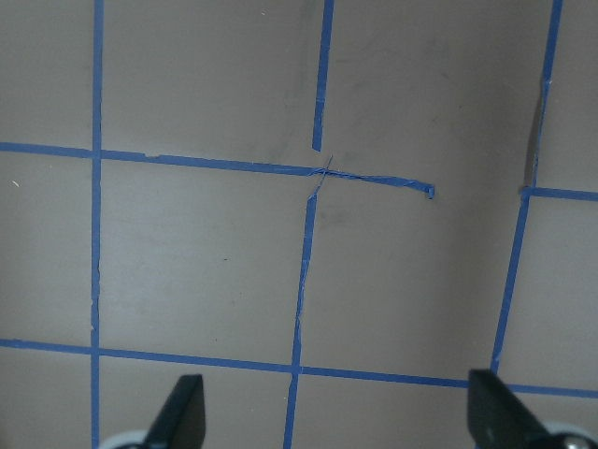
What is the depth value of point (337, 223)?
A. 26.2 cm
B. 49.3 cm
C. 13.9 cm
B
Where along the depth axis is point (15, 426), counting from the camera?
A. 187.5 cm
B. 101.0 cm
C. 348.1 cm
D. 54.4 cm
D
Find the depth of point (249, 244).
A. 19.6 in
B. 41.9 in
A
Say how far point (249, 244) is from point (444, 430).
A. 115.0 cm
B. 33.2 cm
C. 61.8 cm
B
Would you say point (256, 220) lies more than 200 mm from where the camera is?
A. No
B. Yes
B
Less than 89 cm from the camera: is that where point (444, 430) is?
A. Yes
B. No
A
